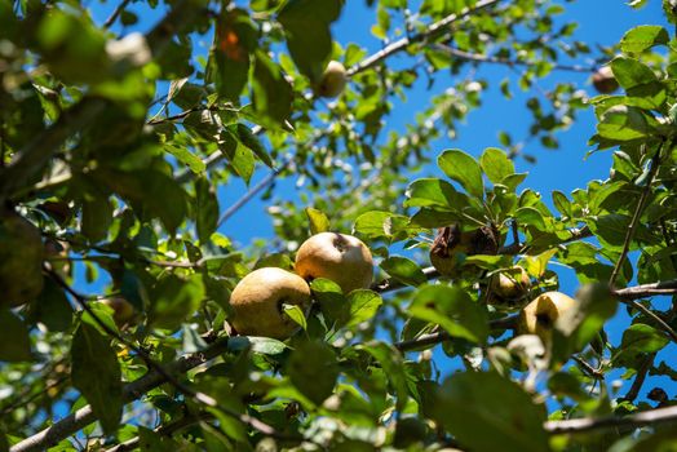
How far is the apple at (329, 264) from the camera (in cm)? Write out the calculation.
Opposite edges: (294, 262), (373, 262)
True size: about 6.2 cm
Size in the image = 373 - 294 = 79 px
Focal length: about 1040 px
Distance = focal length * true size / size in the image = 1040 * 6.2 / 79 = 81.6 cm
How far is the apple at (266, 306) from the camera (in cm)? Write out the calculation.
Opposite edges: (229, 301), (310, 301)
True size: about 6.1 cm
Size in the image = 310 - 229 = 81 px
Distance = focal length * true size / size in the image = 1040 * 6.1 / 81 = 78.3 cm
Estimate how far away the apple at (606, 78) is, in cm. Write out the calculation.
Opposite edges: (598, 68), (610, 93)
True size: about 4.4 cm
Size in the image = sqrt((610 - 598)^2 + (93 - 68)^2) = 28 px
Distance = focal length * true size / size in the image = 1040 * 4.4 / 28 = 163.4 cm
